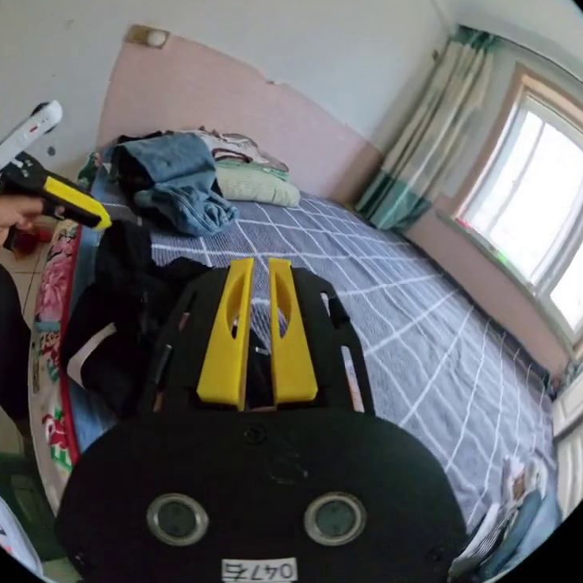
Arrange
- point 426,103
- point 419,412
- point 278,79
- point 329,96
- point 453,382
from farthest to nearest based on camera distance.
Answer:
point 426,103 → point 329,96 → point 278,79 → point 453,382 → point 419,412

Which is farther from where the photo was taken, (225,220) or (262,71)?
(262,71)

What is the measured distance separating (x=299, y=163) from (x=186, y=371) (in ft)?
4.964

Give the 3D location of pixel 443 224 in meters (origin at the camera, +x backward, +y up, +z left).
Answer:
(-1.549, 0.502, -1.271)

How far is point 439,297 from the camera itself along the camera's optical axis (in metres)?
1.184

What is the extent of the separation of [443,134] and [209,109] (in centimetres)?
169.5

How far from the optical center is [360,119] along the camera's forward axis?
4.137 feet

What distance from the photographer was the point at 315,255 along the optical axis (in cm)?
79.6

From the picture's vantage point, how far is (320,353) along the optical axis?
75 millimetres

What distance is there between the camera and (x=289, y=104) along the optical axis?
962 millimetres

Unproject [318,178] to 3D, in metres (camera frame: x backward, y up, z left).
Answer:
(-1.488, 0.815, -0.211)

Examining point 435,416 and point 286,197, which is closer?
point 435,416

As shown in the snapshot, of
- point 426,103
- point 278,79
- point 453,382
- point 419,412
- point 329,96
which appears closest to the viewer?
point 419,412

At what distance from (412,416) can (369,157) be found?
183.0 centimetres

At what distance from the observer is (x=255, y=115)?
3.033 feet

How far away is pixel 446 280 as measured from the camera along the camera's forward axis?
62.08 inches

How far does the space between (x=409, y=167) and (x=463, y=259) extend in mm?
840

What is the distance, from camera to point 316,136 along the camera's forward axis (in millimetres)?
1211

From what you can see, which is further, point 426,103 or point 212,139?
point 426,103

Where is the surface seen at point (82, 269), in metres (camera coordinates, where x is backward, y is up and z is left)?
(-0.293, 0.027, 0.382)

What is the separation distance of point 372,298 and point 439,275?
46.62 inches

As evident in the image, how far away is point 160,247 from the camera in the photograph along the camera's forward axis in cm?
44.0

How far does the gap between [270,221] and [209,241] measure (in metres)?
0.339
